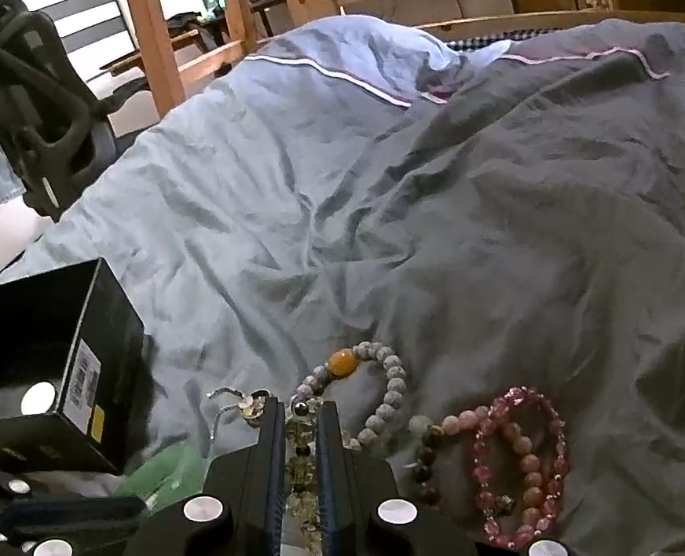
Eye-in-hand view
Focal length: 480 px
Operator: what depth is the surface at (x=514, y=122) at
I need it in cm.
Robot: About 38.0 cm.
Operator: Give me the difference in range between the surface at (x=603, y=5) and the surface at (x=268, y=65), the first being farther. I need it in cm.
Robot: About 32.3 cm.
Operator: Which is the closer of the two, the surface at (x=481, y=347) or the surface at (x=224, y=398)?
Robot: The surface at (x=481, y=347).
